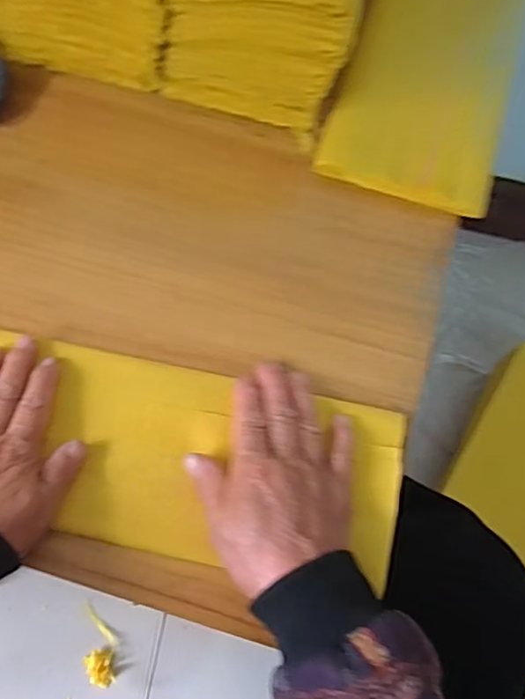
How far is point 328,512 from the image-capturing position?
360 mm

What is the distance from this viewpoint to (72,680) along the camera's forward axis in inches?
27.86

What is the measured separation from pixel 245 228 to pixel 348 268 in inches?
3.18

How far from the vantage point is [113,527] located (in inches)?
14.30

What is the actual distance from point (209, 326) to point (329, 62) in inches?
7.83

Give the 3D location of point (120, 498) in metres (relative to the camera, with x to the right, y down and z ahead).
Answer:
(-0.092, 0.097, 0.370)

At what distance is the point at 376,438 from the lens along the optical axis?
0.406m

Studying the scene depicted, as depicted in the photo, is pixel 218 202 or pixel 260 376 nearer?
pixel 260 376

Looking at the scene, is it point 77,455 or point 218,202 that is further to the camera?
point 218,202

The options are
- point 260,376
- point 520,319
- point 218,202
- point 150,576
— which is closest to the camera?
point 150,576

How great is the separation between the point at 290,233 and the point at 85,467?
0.227 meters

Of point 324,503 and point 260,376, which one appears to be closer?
point 324,503

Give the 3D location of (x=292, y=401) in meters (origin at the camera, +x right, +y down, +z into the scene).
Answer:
(0.017, 0.036, 0.400)

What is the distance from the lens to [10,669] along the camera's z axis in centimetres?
69.2

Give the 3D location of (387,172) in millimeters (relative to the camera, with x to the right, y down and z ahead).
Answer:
(88, -127, 500)

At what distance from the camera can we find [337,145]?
0.504 metres

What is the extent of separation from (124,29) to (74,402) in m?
0.269

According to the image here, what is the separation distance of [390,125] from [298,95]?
76 millimetres

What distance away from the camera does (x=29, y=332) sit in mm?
410

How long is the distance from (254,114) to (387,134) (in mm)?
103

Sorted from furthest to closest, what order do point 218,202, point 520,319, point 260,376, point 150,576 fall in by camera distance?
1. point 520,319
2. point 218,202
3. point 260,376
4. point 150,576

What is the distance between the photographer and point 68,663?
2.349 feet

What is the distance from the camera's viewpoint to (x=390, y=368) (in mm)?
434
